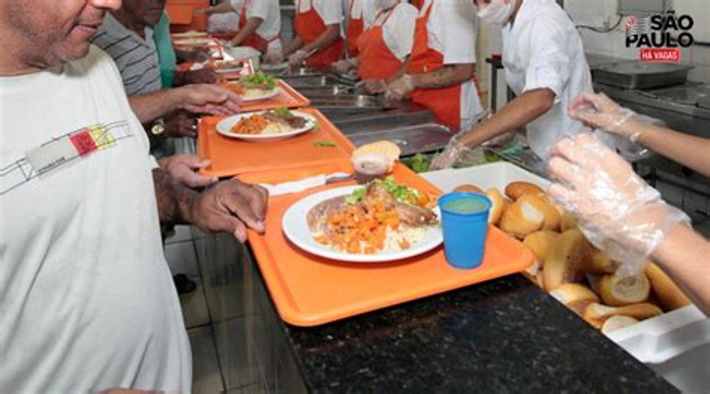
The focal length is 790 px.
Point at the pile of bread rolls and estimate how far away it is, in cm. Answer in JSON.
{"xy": [578, 262], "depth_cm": 127.8}
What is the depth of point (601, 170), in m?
1.05
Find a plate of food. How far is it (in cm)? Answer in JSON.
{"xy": [366, 222], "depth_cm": 123.9}
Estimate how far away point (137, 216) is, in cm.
129.7
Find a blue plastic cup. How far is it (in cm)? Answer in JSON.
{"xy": [465, 228], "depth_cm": 112.8}
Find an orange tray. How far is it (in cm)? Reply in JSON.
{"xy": [360, 282], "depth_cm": 114.4}
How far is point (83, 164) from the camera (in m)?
1.22
